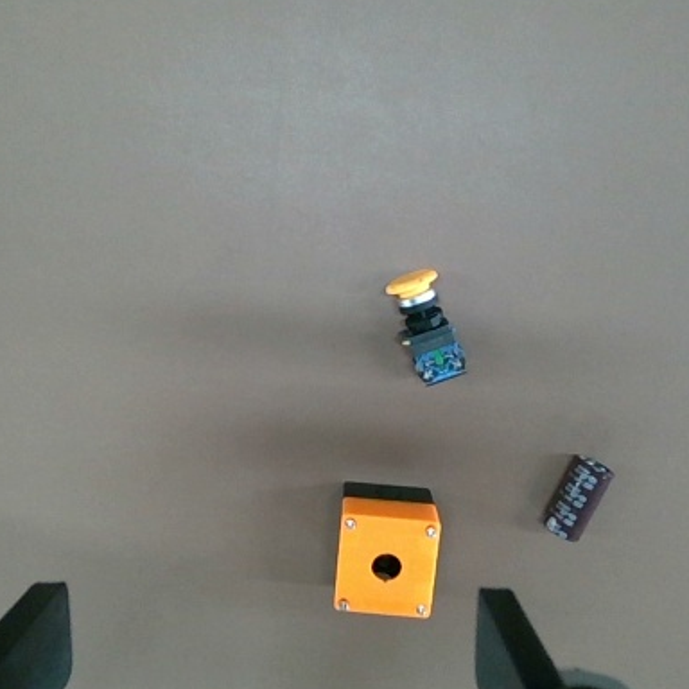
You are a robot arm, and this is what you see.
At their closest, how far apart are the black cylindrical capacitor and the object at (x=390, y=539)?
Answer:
approximately 9.0 cm
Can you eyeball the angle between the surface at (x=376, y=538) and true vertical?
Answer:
approximately 88°
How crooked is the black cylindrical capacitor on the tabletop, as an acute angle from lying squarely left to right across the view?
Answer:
approximately 64°
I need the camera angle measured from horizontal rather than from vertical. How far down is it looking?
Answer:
approximately 79°
